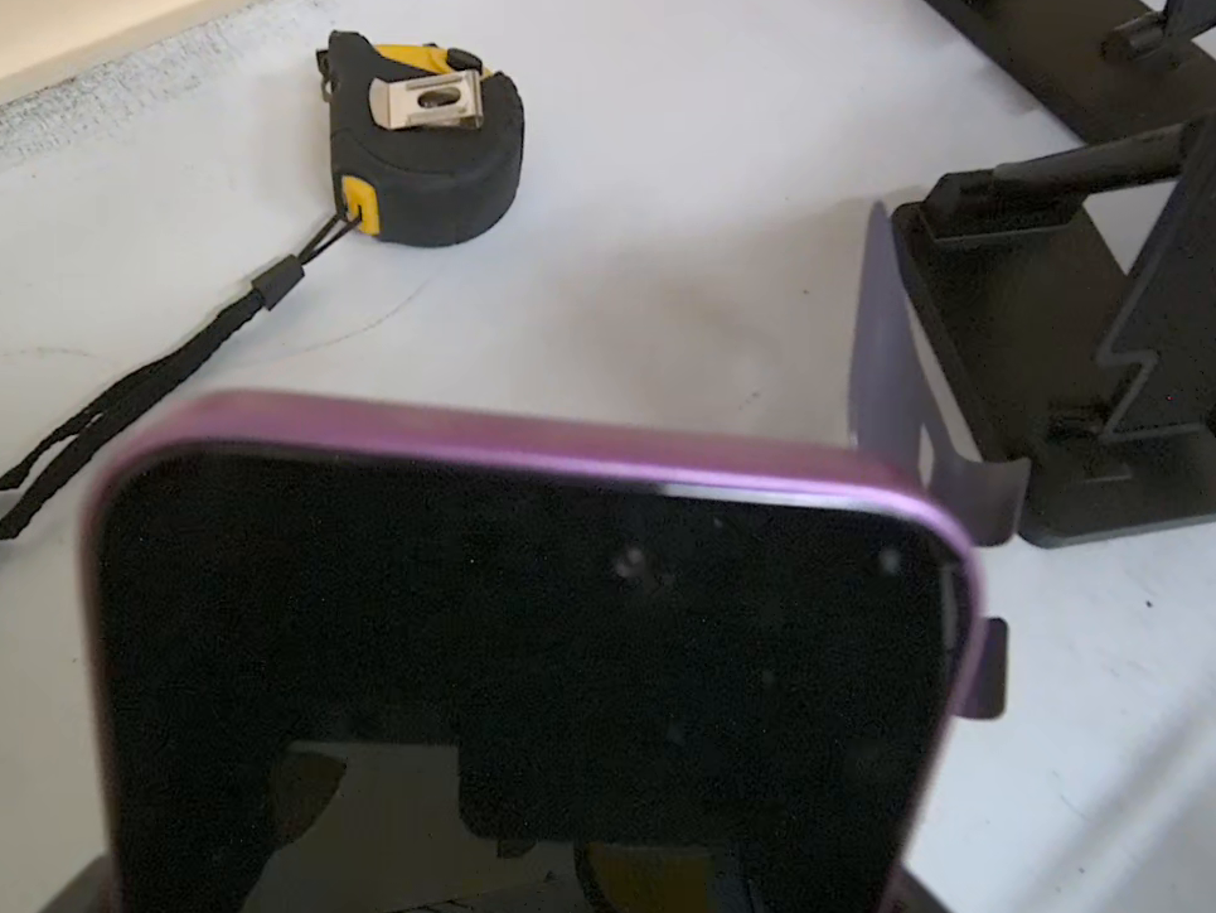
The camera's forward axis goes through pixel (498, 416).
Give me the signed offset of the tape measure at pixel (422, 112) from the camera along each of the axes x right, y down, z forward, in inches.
(-0.9, -3.5, 10.2)

